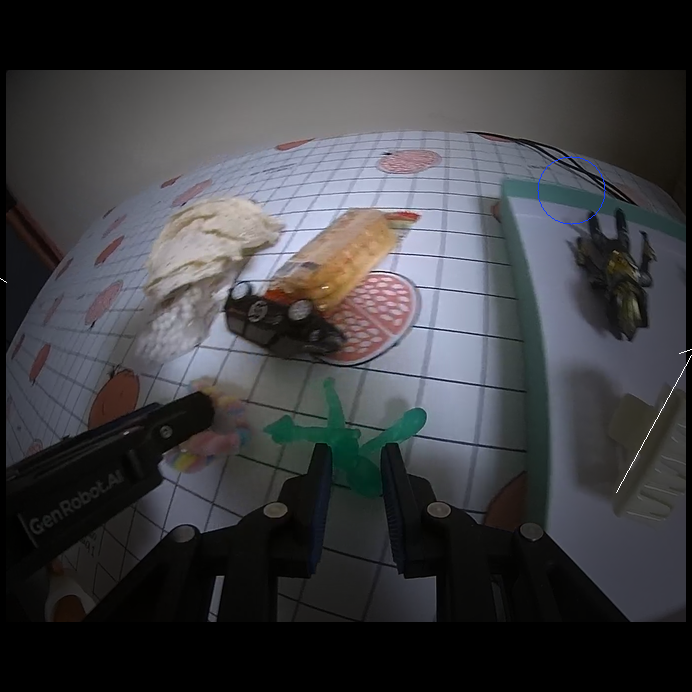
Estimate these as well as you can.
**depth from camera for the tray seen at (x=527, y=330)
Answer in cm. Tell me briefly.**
Maybe 13.2 cm.

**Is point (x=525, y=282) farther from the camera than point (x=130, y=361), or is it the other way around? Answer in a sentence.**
Point (x=130, y=361) is the more distant one.

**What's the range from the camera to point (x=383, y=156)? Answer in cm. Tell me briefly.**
Roughly 29.2 cm.

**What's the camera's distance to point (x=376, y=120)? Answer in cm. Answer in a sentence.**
That's 38.6 cm.

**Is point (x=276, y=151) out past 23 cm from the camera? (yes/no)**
Yes

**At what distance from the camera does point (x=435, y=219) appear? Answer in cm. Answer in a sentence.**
The camera is 20.8 cm from point (x=435, y=219).

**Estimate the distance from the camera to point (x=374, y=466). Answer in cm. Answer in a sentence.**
That's 12.1 cm.

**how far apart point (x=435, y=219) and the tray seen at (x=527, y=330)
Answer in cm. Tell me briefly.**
approx 11.7 cm

